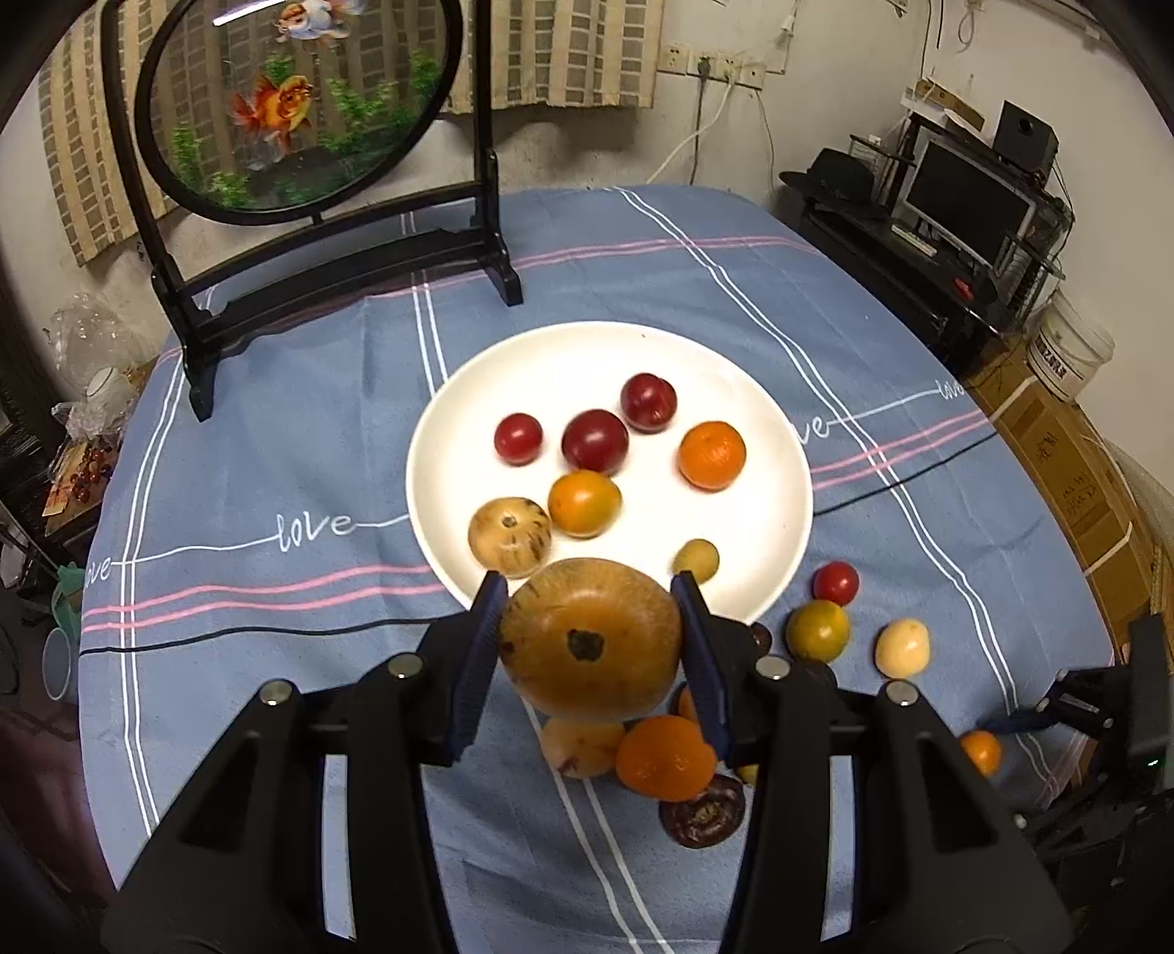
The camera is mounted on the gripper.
**Question:** What's the straight distance from the tangerine near (711, 455) over to the large brown round fruit near (588, 630)? Answer in a sentence.
**Answer:** Taking depth into account, the tangerine near (711, 455) and the large brown round fruit near (588, 630) are 0.19 m apart.

**Question:** What's the actual width across the tangerine near (711, 455)? Answer in a sentence.
**Answer:** The width of the tangerine near (711, 455) is 0.04 m.

**Question:** Between the white plate near (556, 372) and the black stand near (360, 269), what's the distance? Answer in a sentence.
**Answer:** A straight line from the white plate near (556, 372) to the black stand near (360, 269) would be 0.24 m long.

**Question:** What's the distance from my viewpoint to the large brown round fruit near (588, 630)? Answer in a sentence.
**Answer:** The large brown round fruit near (588, 630) appears at a camera distance of 0.10 m.

**Question:** As seen in the photo, which lies farther from the camera: the tangerine near (711, 455) or the black stand near (360, 269)? Answer in a sentence.
**Answer:** Given the tangerine near (711, 455) and the black stand near (360, 269), the farther one from the lens is the black stand.

